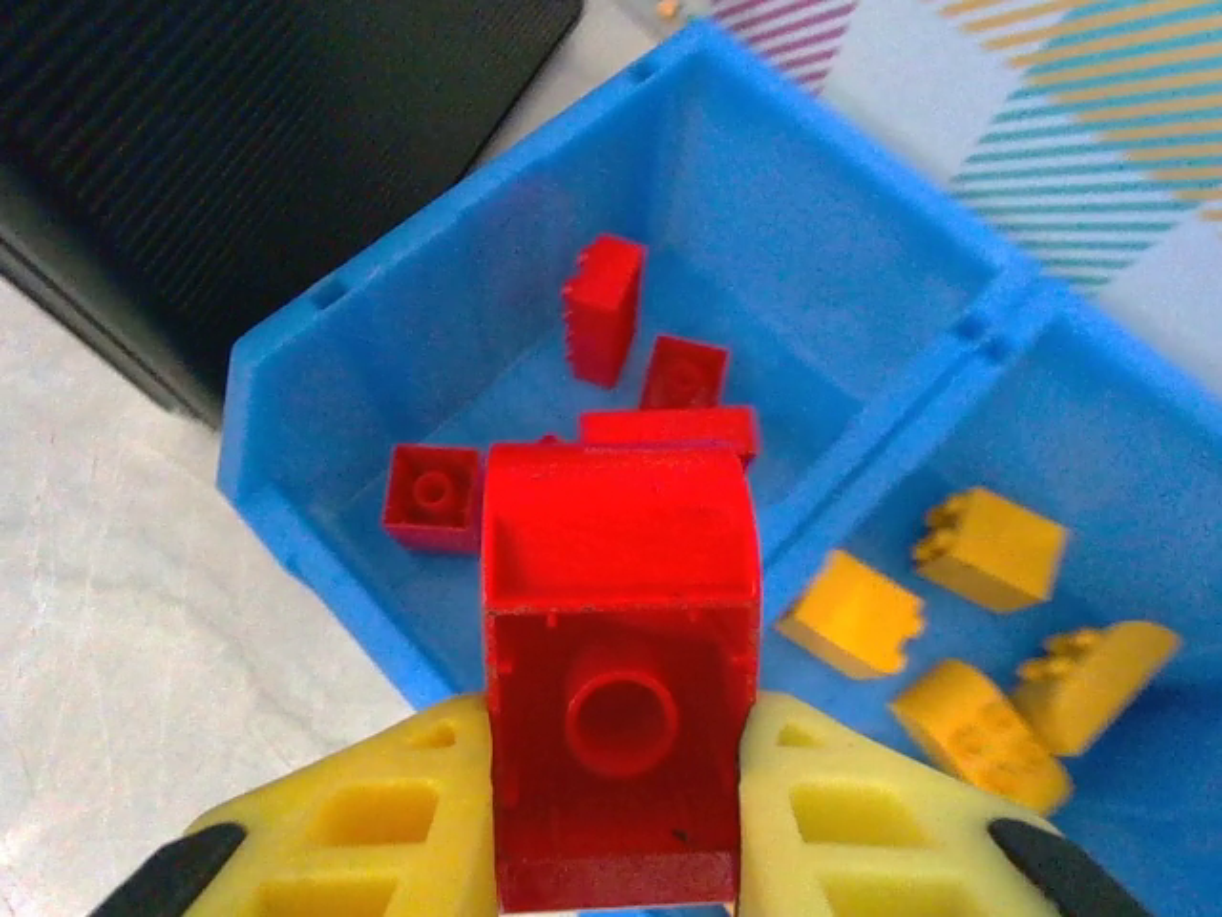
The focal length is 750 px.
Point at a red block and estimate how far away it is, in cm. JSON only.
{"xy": [621, 554], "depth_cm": 8.3}
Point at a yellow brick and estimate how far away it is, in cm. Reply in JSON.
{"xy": [854, 619], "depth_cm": 27.3}
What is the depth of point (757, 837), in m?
0.062
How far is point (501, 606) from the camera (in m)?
0.081
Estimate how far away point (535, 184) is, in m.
0.255
